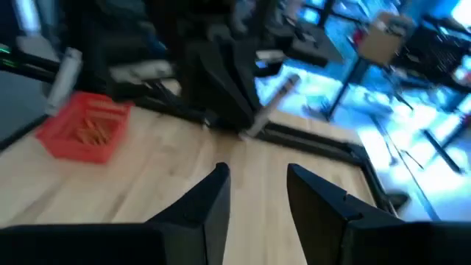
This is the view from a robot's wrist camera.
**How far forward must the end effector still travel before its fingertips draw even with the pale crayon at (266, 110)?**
0.074 m

